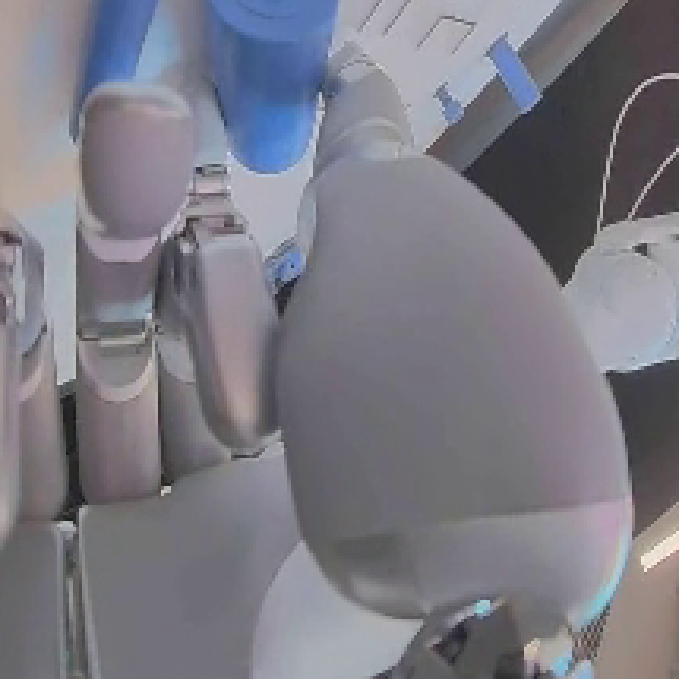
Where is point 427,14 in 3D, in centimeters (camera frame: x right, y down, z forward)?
(3.7, -9.8, 14.2)

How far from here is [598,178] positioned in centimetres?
67.2

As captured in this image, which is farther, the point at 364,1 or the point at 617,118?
the point at 617,118

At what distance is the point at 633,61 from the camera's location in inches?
22.00

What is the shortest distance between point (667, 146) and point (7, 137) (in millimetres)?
844

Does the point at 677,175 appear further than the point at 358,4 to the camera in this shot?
Yes

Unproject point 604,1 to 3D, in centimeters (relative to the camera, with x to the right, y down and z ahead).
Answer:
(34.8, -31.2, 40.6)

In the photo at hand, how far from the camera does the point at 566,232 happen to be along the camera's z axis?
29.15 inches

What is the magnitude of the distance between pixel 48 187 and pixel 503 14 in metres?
0.260

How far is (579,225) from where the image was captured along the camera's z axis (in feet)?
2.374

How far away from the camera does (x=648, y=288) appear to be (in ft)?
1.061

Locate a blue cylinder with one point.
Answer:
(273, 39)

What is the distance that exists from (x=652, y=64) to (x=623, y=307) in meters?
0.480

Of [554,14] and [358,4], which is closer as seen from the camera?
[358,4]

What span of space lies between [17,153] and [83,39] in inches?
1.66

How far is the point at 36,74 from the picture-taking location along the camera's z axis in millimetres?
77

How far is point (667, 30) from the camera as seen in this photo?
0.509 m

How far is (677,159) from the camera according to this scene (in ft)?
1.913
